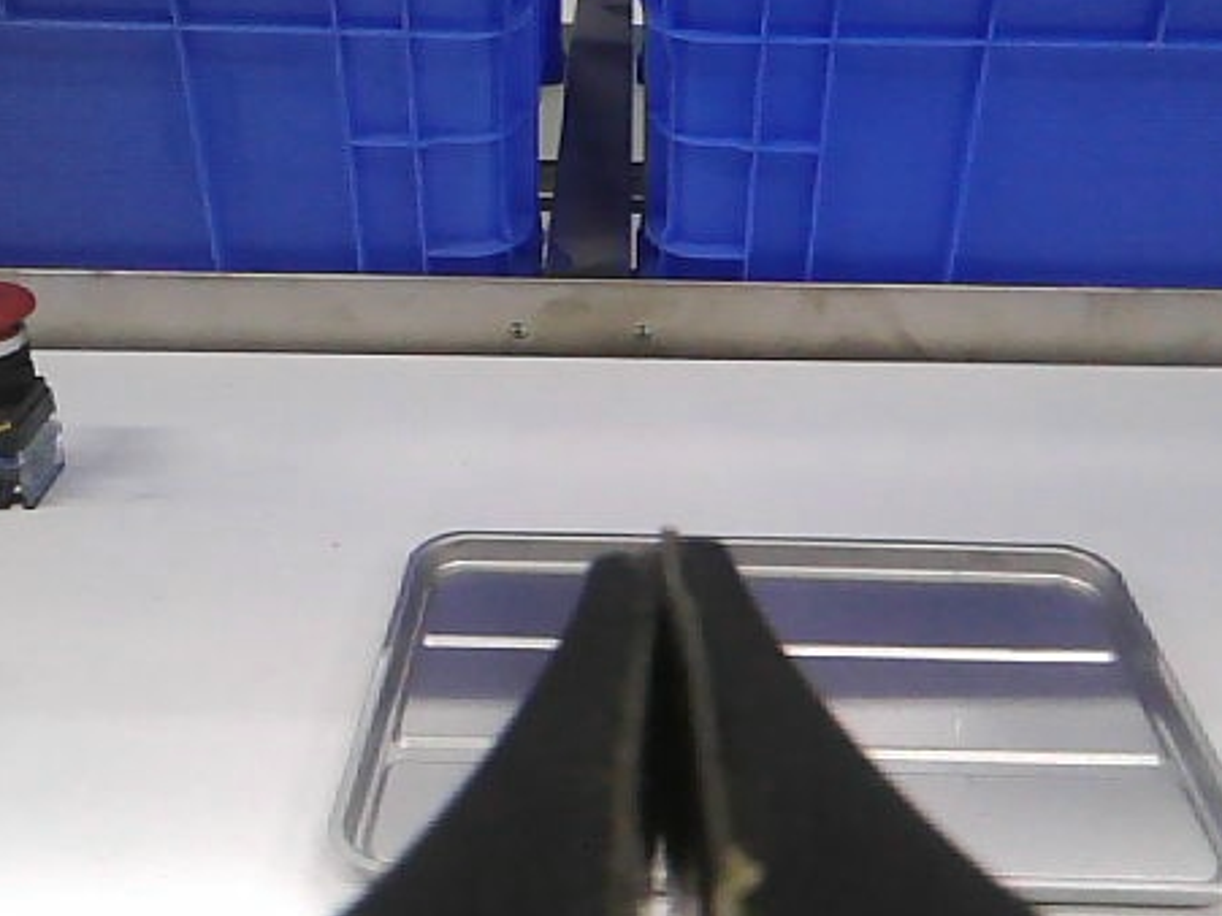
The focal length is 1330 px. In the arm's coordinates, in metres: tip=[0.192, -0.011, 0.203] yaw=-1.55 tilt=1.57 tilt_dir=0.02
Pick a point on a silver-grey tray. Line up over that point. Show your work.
Silver-grey tray: pixel (998, 673)
Spot straight below the gripper: below the picture
Error right in the picture ≈ 0.110 m
Error up in the picture ≈ 0.243 m
Picture right, in the arm's axes = (cos(yaw), sin(yaw)) = (cos(-1.55), sin(-1.55)) = (0.021, -1.000)
Picture up, in the arm's axes = (-sin(yaw), cos(yaw)) = (1.000, 0.021)
Move = error right · picture right + error up · picture up = 0.110 · (0.021, -1.000) + 0.243 · (1.000, 0.021) = (0.245, -0.105) m
New position = tip + move = (0.192, -0.011) + (0.245, -0.105) = (0.437, -0.116) m
Distance to move = √(0.245² + (-0.105)²) = 0.267 m
Lined up to begin with (within 0.02 m)? 0.267 ≥ 0.02, so no
